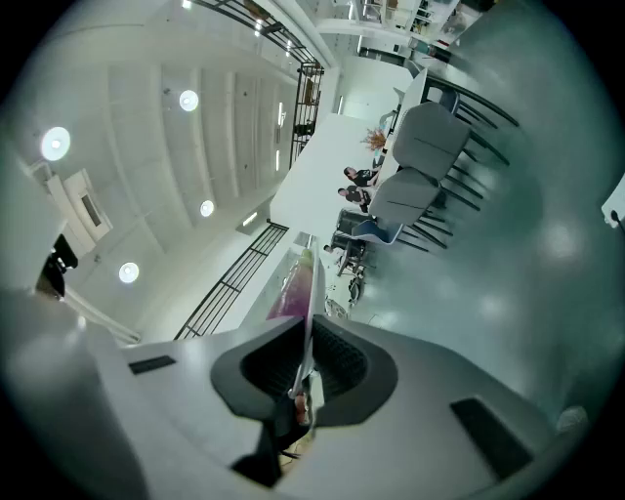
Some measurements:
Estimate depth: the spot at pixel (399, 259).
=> around 2.07 m
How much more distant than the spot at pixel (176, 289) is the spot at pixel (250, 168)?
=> around 3.43 m
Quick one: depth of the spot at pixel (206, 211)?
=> around 4.29 m
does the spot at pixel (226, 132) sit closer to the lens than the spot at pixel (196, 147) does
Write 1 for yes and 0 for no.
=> 0
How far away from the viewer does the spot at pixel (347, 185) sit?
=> around 4.19 m
